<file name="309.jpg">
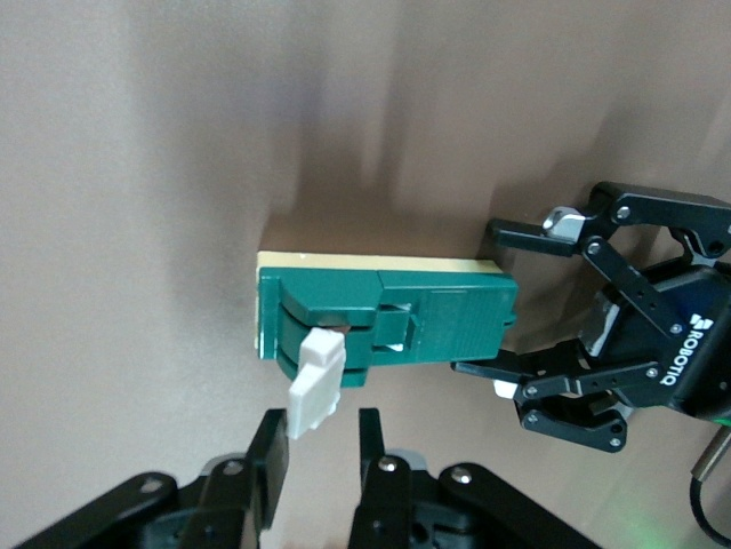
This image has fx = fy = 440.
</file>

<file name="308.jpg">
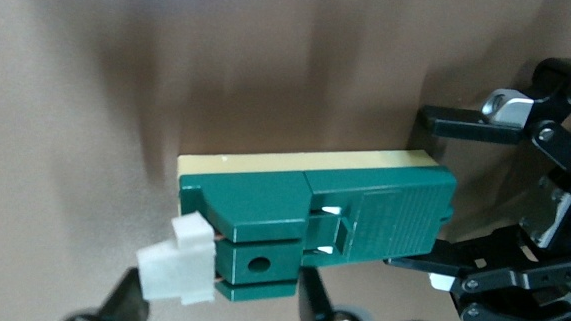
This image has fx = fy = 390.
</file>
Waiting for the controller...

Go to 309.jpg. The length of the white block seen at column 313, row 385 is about 0.036 m.
